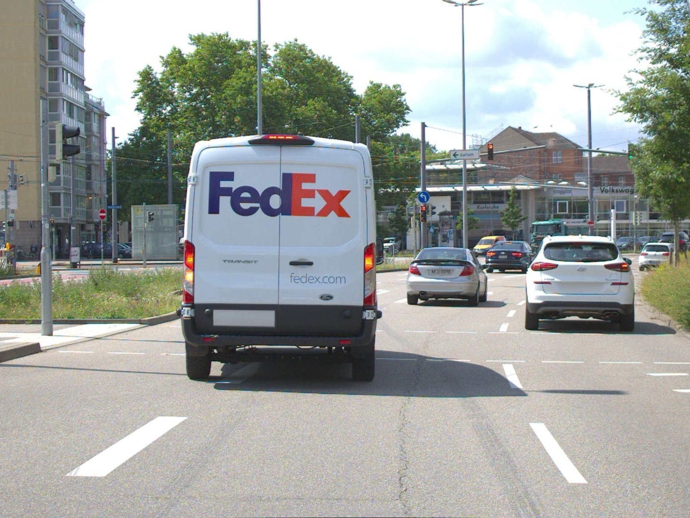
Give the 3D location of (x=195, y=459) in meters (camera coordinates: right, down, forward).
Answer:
(-1.03, 1.36, 10.12)

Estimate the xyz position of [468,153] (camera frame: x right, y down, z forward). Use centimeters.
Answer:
(617, -522, 7372)

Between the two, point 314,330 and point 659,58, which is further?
point 659,58

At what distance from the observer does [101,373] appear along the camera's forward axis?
646 inches

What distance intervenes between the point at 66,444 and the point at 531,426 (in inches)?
151

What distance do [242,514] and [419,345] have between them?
43.8ft

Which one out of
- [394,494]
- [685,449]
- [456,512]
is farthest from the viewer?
[685,449]

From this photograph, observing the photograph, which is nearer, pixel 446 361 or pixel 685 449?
pixel 685 449

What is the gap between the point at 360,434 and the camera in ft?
38.3

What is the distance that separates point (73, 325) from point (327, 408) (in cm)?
1232

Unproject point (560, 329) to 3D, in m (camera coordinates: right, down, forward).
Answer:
(3.80, 1.23, 26.06)

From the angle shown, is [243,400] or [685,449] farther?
[243,400]

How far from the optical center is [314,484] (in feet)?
30.1

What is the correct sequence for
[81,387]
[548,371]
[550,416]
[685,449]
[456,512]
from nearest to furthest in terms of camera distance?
[456,512], [685,449], [550,416], [81,387], [548,371]

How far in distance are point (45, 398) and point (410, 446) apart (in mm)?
4286

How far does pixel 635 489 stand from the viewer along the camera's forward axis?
360 inches

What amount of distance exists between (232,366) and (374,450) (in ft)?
16.1

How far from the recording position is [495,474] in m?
9.67

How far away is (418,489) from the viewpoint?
9.00 metres

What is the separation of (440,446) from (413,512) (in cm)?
265

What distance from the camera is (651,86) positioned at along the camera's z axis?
29262 mm

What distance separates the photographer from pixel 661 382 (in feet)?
53.0

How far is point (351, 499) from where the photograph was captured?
28.9 ft
